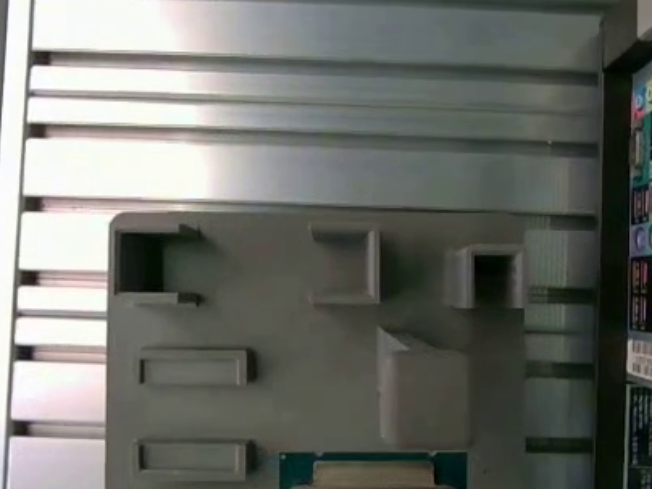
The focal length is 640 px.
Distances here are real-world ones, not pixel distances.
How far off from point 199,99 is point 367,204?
0.107 meters

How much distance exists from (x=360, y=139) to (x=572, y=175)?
0.378ft

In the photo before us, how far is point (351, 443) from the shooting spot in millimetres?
327

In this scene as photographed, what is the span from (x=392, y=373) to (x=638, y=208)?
0.620ft

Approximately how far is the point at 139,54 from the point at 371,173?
14.2cm

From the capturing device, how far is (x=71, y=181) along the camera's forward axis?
347 millimetres

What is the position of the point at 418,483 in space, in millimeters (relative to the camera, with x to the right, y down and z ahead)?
(21, 55, 143)

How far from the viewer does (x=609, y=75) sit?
1.068ft

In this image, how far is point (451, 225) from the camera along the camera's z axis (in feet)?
1.095

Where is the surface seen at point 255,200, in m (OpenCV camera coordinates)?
(-0.037, -0.023, 0.343)

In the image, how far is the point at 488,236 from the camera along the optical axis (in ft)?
1.093

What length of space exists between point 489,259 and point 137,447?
198 millimetres

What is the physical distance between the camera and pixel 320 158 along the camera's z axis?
13.53 inches

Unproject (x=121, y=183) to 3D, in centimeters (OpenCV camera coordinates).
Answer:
(-10.9, -3.3, 34.6)

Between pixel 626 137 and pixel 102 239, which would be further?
pixel 102 239

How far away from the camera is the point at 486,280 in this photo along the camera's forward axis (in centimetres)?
32.2

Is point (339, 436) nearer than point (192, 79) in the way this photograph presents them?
Yes

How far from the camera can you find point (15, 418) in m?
0.341

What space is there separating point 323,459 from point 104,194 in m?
0.239

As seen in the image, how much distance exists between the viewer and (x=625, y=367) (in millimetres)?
315
